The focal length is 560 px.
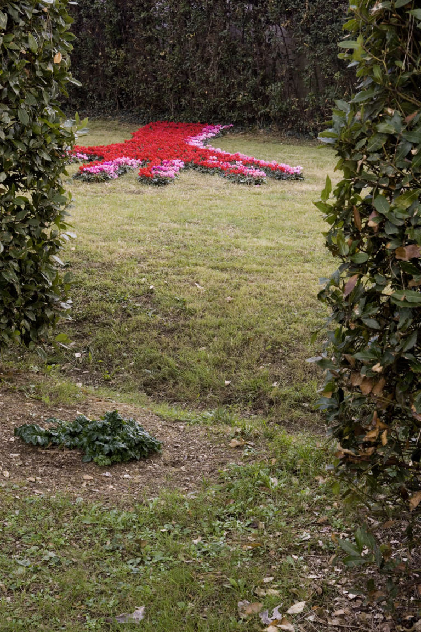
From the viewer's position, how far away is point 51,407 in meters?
4.01

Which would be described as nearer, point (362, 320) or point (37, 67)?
point (362, 320)

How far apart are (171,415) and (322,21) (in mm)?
12878

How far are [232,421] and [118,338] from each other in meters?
1.57

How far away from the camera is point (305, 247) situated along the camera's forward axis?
23.0 feet

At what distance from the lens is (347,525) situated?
2820 mm

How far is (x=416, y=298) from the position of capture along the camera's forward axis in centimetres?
195

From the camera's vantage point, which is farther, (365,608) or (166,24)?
(166,24)

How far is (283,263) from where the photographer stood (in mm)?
6504

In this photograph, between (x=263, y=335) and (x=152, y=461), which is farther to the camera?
(x=263, y=335)

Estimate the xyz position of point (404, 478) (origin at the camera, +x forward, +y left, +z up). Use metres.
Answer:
(2.24, -0.77, -0.65)

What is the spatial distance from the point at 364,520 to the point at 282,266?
4012mm

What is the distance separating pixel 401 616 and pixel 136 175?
9082mm

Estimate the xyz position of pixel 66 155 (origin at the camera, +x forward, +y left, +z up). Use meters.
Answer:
(4.00, 1.02, 1.14)

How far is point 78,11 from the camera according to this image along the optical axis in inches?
685

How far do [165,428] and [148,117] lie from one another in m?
14.8

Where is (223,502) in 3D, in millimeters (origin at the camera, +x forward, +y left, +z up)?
(3094, -74, -1021)

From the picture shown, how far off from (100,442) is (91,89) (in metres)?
16.9

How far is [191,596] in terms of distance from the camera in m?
2.43

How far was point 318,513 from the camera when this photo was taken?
297cm

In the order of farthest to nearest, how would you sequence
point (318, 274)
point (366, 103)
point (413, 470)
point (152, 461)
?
point (318, 274), point (152, 461), point (413, 470), point (366, 103)

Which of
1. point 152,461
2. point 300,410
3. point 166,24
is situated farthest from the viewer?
point 166,24

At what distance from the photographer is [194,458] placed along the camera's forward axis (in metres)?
3.60
